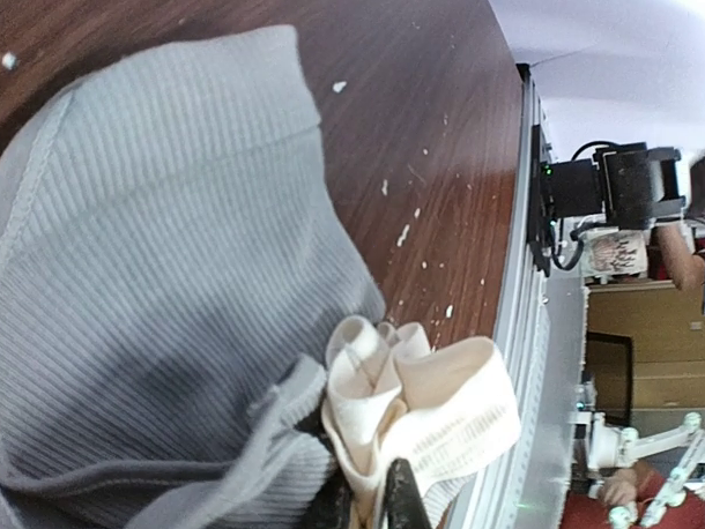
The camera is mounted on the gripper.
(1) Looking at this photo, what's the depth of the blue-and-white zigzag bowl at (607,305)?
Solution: This photo doesn't show any blue-and-white zigzag bowl.
(2) What is the distance between the grey cloth at (158,276) and the surface at (635,128), measured point to point?
Solution: Taking depth into account, the grey cloth at (158,276) and the surface at (635,128) are 698 mm apart.
